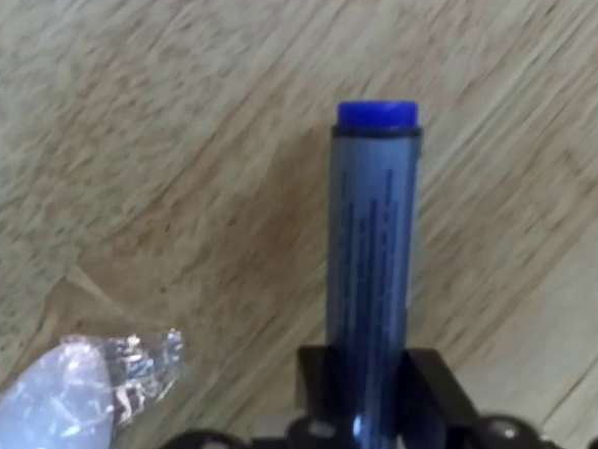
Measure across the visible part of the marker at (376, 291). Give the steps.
Real size ≈ 1.7 cm
Edge pixels: (327, 288), (408, 293)
Size in pixels = √((408 − 327)² + (293 − 288)²) = 81 px
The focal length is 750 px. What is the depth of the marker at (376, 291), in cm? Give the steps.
Distance from the camera = focal length × real size / size in pixels = 750 × 1.7 / 81 = 15.7 cm
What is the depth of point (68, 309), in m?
0.190
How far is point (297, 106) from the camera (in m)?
0.187
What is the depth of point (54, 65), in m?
0.170
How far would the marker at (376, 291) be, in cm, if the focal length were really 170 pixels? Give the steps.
Distance from the camera = focal length × real size / size in pixels = 170 × 1.7 / 81 = 3.6 cm
